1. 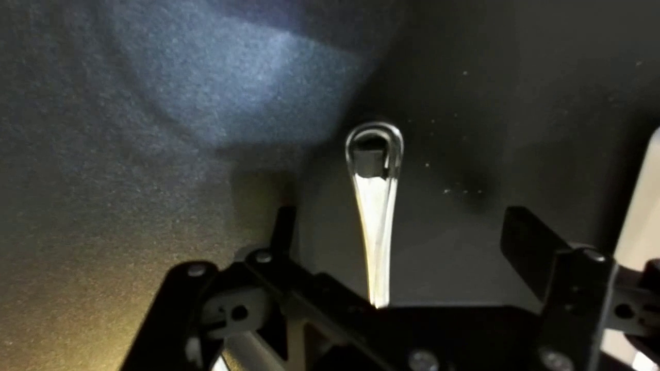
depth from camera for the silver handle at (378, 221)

The silver handle at (378, 221) sits about 166 millimetres away.

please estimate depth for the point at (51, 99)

The depth is 142 millimetres.

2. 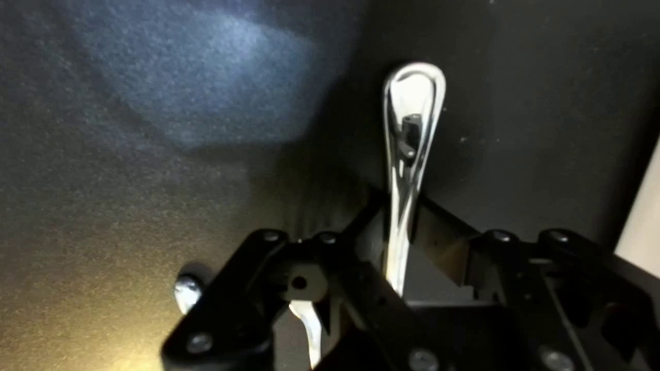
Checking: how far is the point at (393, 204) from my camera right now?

Close to 158 millimetres.

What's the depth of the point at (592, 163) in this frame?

Roughly 166 millimetres.

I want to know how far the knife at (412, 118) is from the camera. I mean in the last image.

Looks like 143 millimetres.

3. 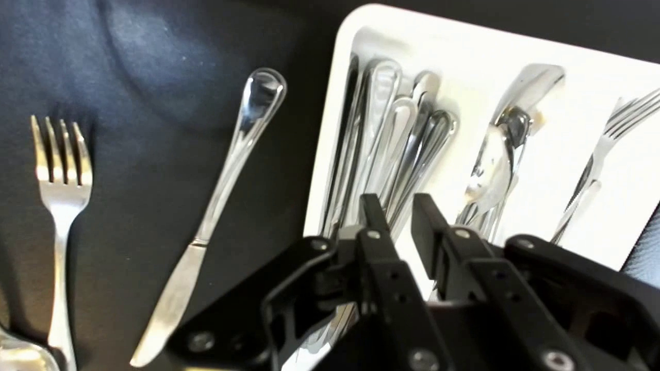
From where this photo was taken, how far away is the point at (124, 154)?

Estimated at 214 millimetres.

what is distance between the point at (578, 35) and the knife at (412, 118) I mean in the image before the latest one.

Around 68 millimetres.

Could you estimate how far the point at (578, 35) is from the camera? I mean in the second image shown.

The depth is 140 millimetres.

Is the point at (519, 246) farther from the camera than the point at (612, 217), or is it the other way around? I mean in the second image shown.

That's the point at (612, 217).

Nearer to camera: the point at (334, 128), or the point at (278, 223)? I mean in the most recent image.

The point at (334, 128), I think.

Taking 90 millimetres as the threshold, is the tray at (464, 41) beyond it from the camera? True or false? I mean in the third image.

True

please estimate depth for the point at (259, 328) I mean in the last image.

Roughly 87 millimetres.

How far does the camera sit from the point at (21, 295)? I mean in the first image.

It's roughly 177 millimetres from the lens.

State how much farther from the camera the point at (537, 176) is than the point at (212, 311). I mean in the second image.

By about 76 millimetres.

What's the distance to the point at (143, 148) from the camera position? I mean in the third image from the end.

The point at (143, 148) sits about 152 millimetres away.

